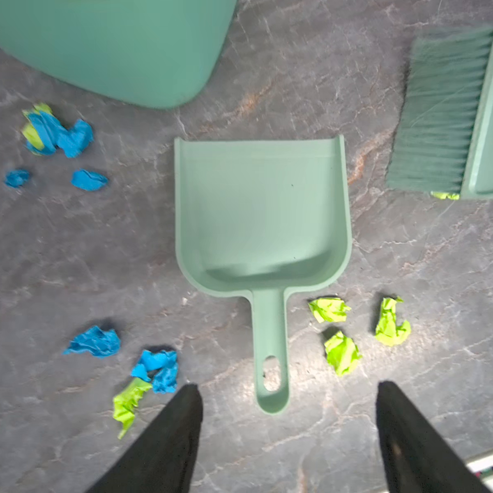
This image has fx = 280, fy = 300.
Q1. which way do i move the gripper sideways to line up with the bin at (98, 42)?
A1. Left.

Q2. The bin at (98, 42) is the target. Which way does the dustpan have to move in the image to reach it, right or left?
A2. Left.

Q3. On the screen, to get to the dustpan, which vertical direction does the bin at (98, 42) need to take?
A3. Down.

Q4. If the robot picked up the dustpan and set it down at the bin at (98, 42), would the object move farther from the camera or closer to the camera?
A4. Closer.

